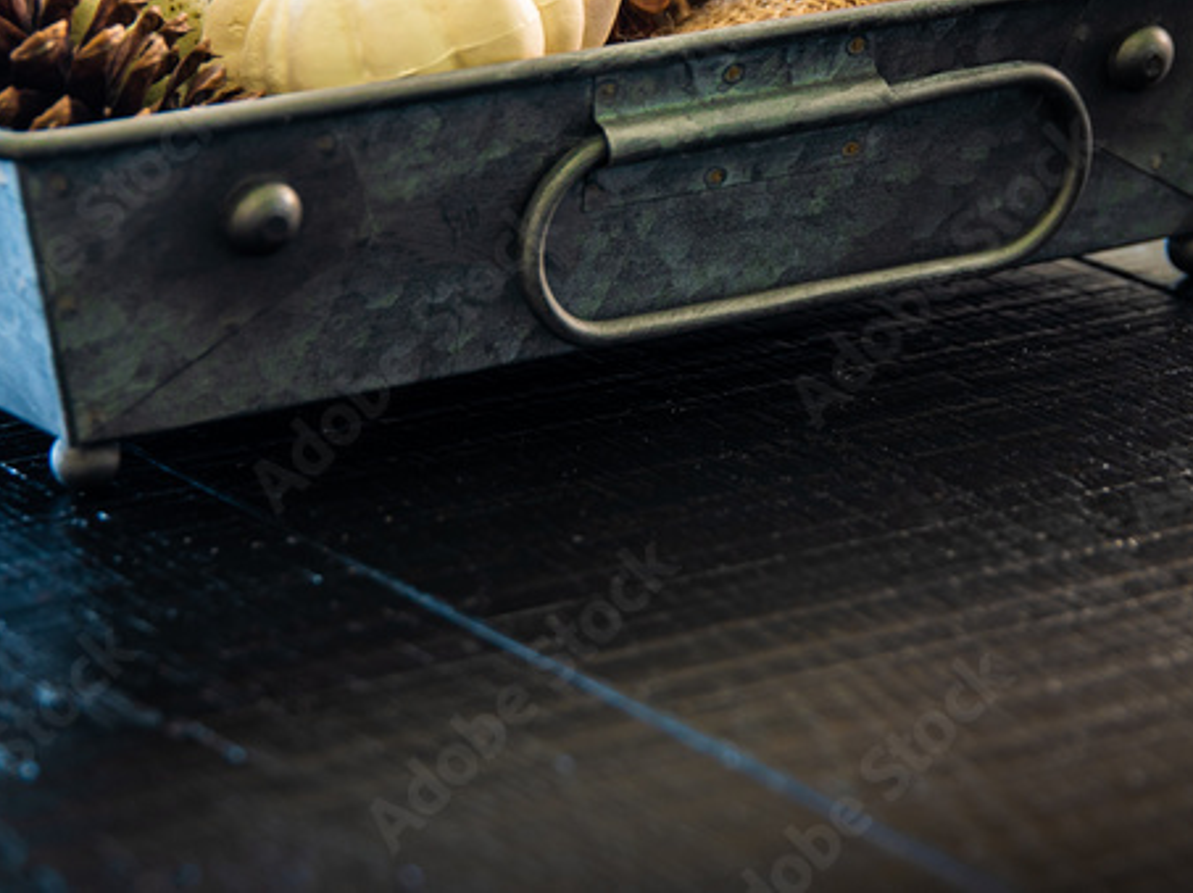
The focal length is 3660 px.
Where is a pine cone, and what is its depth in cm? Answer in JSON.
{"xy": [27, 25], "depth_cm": 57.5}
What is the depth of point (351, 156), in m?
0.553
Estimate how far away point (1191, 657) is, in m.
0.530
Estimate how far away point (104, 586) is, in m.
0.544
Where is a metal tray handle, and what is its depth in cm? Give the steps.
Position in the image: (770, 127)
Edges: (517, 259), (1086, 127)
Size in the image = √((1086 − 517)² + (259 − 127)²) = 584 px
Actual size ≈ 9.4 cm
Distance from the camera = focal length × actual size / size in the image = 3660 × 9.4 / 584 = 58.9 cm
